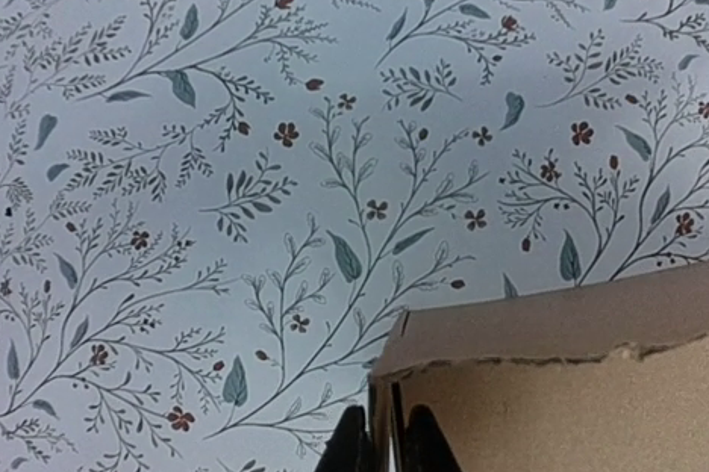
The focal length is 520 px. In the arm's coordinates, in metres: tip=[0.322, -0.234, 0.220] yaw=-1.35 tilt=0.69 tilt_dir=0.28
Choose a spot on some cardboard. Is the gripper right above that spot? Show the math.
Cardboard: at (584, 401)
Where the gripper would land: (406, 338)
Gap right in the image ≈ 0.051 m
Gap up in the image ≈ -0.004 m
Image right, in the arm's axes = (cos(yaw), sin(yaw)) = (cos(-1.35), sin(-1.35)) = (0.219, -0.976)
Image up, in the arm's axes = (-sin(yaw), cos(yaw)) = (0.976, 0.219)
Move = gap right × image right + gap up × image up = 0.051 × (0.219, -0.976) + (-0.004) × (0.976, 0.219) = (0.007, -0.051) m
Target = tip + move = (0.322, -0.234) + (0.007, -0.051) = (0.329, -0.285) m
Length of the move = √(0.007² + (-0.051)²) = 0.051 m
Lined up (within 0.02 m)? 0.051 ≥ 0.02, so no
